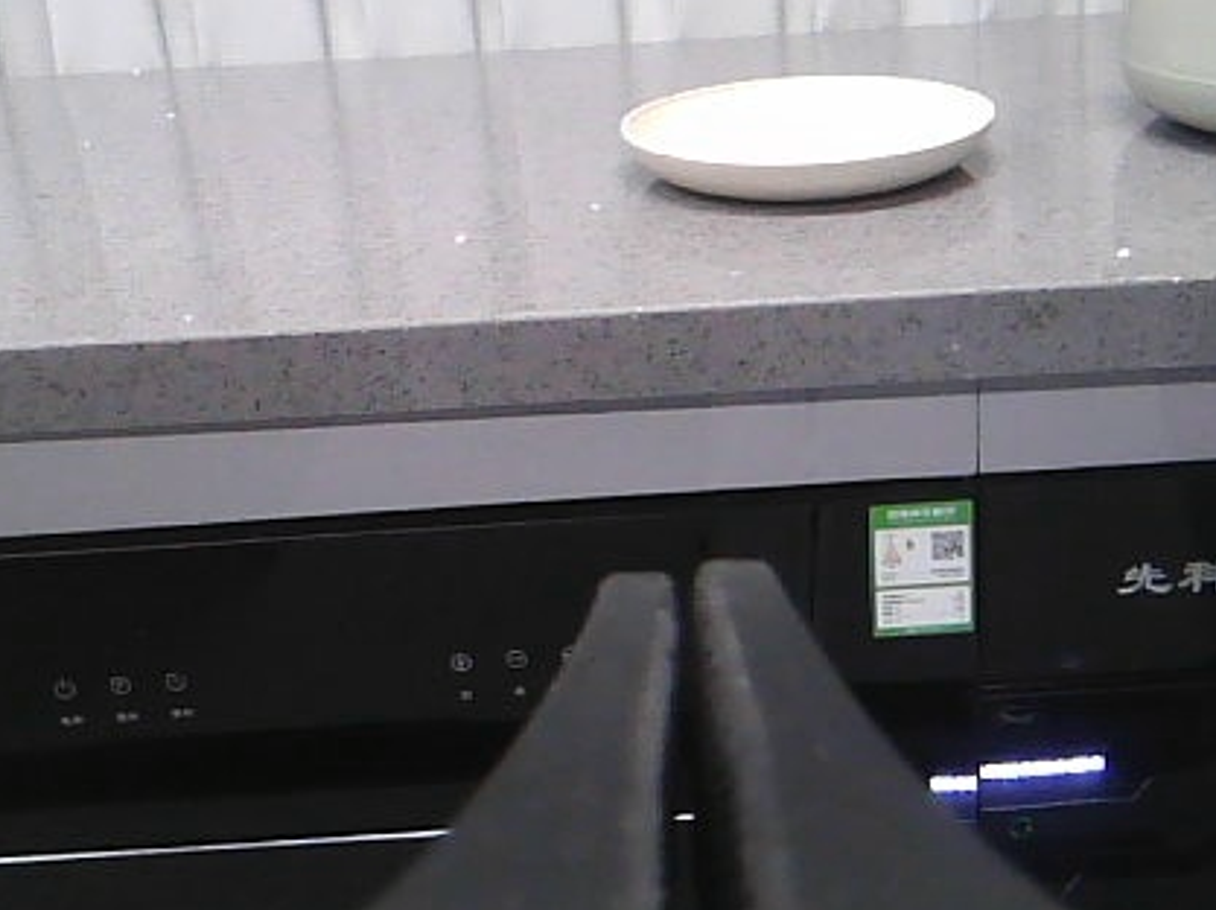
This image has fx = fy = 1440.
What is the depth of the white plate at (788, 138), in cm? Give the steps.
Physical span ≈ 18.9 cm
Endpoints: (625, 138), (978, 138)
Span in the image = 978 − 625 = 353 px
Distance = focal length × physical span / span in the image = 1440 × 18.9 / 353 = 77.1 cm
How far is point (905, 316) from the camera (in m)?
0.584
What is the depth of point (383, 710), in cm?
65.6
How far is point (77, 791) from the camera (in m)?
0.666
